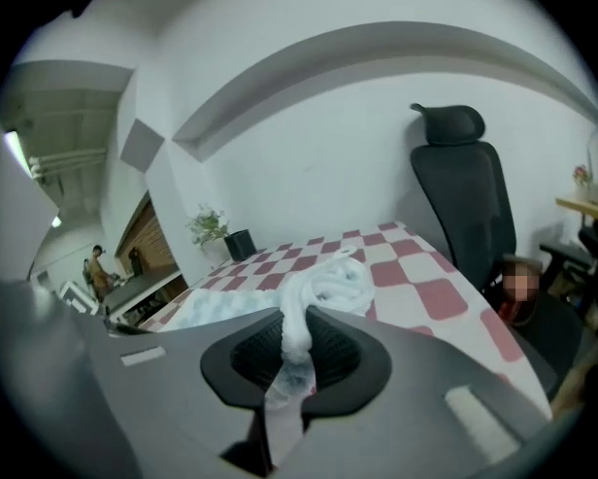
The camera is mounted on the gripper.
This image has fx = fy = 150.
Given the point at x=346, y=244 and the point at x=314, y=160, return the one farther from the camera.
the point at x=314, y=160

Given the point at x=381, y=252 and the point at x=292, y=99, return the one farther from the camera.
the point at x=292, y=99

Given the point at x=429, y=225 and the point at x=209, y=252, return the one farther from the camera.
the point at x=209, y=252

How far does the camera sit from the point at x=248, y=192?
0.688 metres

